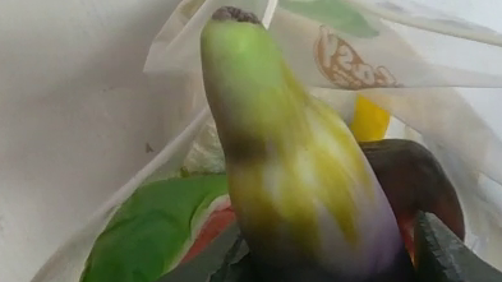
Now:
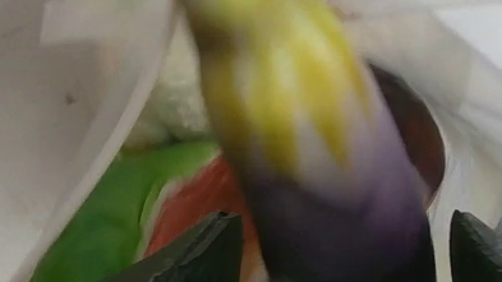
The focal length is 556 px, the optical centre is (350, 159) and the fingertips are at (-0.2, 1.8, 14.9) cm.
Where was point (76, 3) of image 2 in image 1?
[176, 47]
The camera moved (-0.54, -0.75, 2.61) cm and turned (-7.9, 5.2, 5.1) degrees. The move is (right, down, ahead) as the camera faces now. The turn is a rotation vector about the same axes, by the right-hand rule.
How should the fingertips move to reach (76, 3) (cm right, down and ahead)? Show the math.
Same point in image 1: (176, 47)
Lens distortion: too large to triangulate
Depth by eye ~ 24.9 cm
Right of the camera ~ -12.4 cm
Down from the camera ~ -7.1 cm
Offset = (right, down, depth) - fingertips = (-12.4, -7.1, 24.9) - (-0.2, 1.8, 14.9) = (-12.2, -8.9, 10.0) cm
If I closed now, would that point be between the fingertips? no
